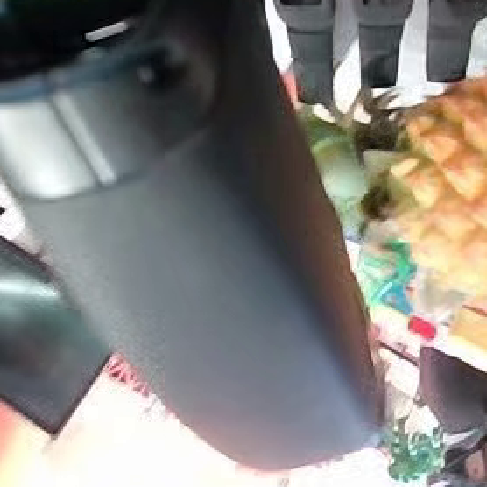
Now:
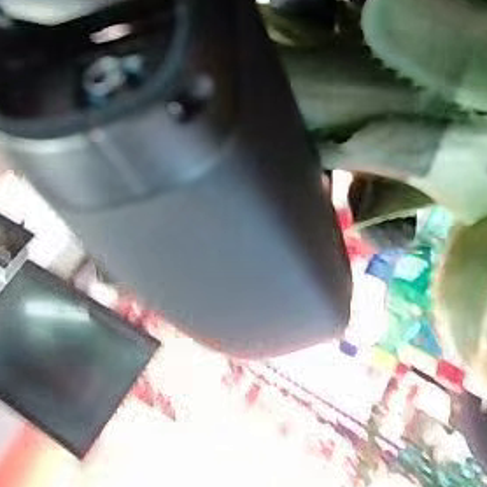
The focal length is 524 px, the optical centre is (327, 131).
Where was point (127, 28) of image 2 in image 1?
on the gripper
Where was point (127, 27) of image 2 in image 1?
on the gripper
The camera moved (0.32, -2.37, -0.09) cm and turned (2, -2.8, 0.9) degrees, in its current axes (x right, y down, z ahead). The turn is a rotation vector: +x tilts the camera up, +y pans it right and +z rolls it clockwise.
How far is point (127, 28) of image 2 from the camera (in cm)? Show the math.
Match in image 1: it moves with the camera, so can't triangulate
Depth ~ 5.3 cm
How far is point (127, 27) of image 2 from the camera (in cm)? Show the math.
Match in image 1: it moves with the camera, so can't triangulate
Depth ~ 5.3 cm
